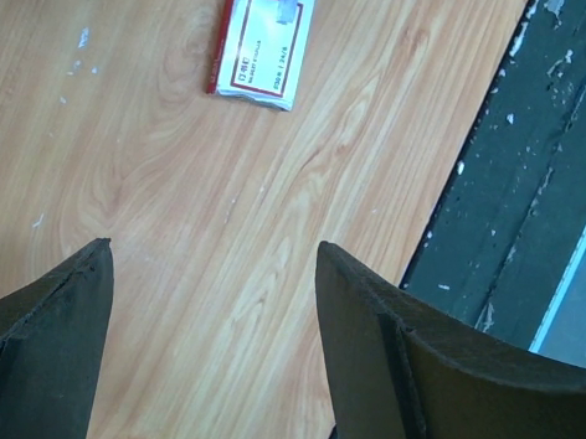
Robot, is the black rail at pixel (551, 135) under 43cm from your finger tips?
Yes.

